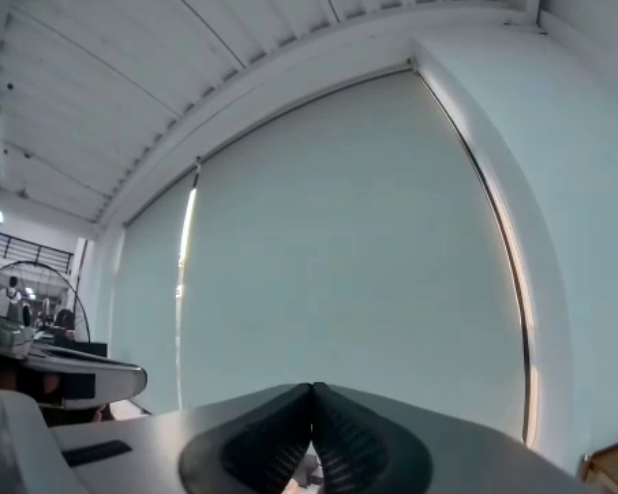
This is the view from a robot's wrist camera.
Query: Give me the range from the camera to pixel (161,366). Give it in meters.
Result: 1.298 meters
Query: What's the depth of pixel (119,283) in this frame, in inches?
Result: 85.2 inches
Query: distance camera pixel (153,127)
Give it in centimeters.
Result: 178.3 centimeters
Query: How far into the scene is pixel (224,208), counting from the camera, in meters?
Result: 1.460 meters
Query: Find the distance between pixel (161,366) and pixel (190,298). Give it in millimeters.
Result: 687 millimeters
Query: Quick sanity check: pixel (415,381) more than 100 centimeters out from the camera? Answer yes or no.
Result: no
